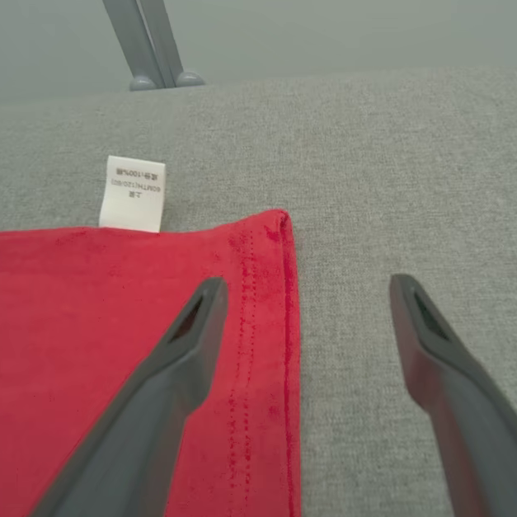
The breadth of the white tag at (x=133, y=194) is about 2.6 centimeters.
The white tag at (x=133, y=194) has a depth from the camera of 18.3 centimeters.
